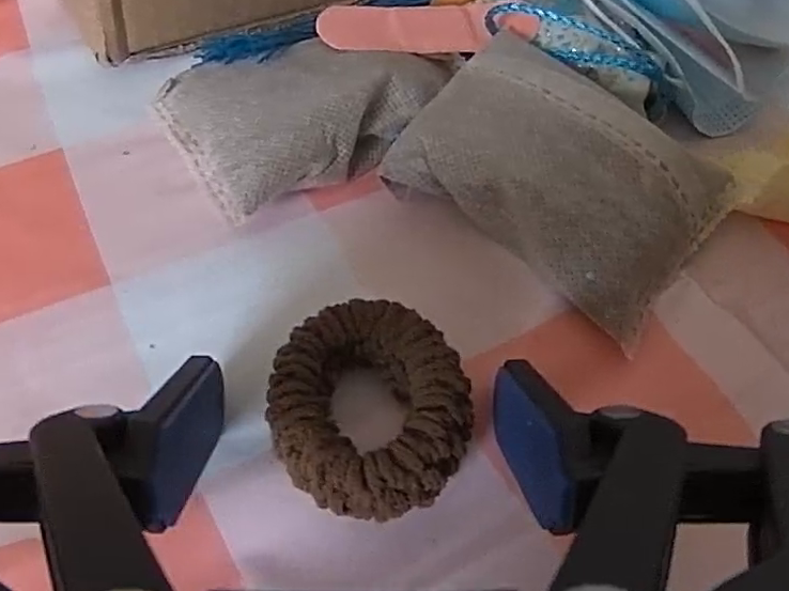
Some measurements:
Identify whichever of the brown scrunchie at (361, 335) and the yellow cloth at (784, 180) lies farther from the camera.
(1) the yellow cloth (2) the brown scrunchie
1
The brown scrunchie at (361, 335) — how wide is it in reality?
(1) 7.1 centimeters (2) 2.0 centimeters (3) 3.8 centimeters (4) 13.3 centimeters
3
